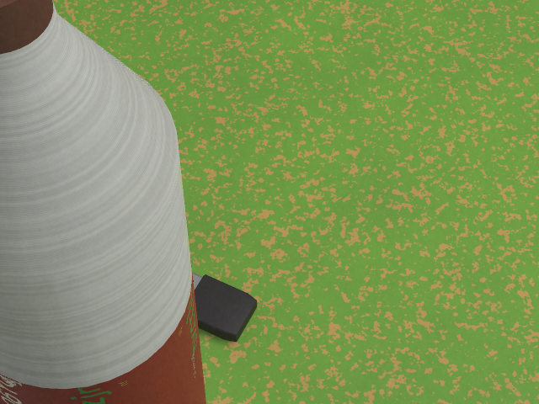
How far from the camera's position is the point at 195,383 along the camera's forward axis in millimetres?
452

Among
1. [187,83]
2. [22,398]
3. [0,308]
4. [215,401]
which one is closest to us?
[0,308]

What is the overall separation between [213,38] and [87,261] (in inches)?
15.06

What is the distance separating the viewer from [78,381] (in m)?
0.38

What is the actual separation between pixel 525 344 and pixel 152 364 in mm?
244

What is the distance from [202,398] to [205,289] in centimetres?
10.0

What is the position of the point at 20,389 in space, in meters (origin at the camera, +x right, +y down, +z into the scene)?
(-0.088, 0.066, 0.386)

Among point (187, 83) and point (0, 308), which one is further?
point (187, 83)

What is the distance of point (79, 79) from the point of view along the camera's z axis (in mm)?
301

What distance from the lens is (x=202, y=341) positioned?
0.56m

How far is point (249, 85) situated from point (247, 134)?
3.7 centimetres

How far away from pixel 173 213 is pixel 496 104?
35.3 centimetres

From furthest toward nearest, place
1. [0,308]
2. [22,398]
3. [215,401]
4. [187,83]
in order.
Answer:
[187,83] → [215,401] → [22,398] → [0,308]

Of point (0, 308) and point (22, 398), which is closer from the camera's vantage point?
point (0, 308)

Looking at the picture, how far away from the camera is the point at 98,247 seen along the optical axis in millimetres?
318

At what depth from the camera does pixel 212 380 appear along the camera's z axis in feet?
1.81

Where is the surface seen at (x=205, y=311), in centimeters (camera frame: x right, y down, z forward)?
(-3.3, 5.7, 56.2)

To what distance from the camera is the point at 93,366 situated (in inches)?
14.55

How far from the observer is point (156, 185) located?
1.076 ft

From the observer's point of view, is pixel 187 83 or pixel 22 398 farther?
pixel 187 83

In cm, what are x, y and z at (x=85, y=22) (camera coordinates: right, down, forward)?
(-11.6, -11.3, 68.8)

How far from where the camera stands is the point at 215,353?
0.56 metres

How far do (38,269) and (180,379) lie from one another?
0.12 metres
